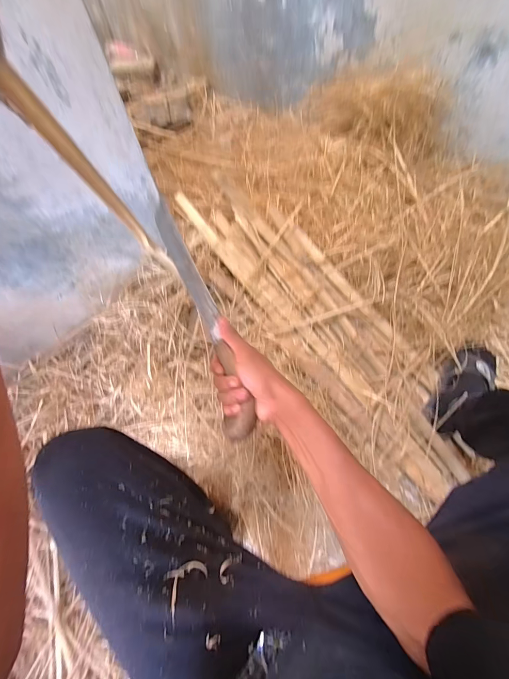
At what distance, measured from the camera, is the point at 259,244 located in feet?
2.67

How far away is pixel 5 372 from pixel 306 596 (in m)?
0.81

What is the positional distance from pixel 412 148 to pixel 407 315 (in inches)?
19.22

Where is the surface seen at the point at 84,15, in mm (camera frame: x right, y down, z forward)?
(-262, -498, 483)

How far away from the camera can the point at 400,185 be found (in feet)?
2.75

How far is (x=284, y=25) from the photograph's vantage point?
1.01 m

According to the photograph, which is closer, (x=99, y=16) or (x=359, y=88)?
(x=359, y=88)

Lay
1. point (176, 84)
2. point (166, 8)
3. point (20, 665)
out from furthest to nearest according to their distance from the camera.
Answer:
point (176, 84) > point (166, 8) > point (20, 665)

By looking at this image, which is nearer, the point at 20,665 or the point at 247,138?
the point at 20,665

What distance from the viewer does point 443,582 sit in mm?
263

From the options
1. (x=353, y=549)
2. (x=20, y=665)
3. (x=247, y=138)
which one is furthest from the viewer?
(x=247, y=138)

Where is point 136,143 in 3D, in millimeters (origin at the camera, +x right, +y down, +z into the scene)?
(-248, -410, 657)

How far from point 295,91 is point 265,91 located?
0.16 meters

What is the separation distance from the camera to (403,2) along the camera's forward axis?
2.558 feet

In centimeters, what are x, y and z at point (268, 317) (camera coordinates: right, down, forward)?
(3.6, -5.7, 79.5)

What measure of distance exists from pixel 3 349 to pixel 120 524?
2.107 ft

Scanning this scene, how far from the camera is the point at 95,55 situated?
0.52 metres

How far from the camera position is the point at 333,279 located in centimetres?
78.1

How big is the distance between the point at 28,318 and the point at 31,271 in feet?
0.42

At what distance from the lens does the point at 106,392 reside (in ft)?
2.57

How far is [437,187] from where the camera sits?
860mm

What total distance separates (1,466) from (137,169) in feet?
2.35
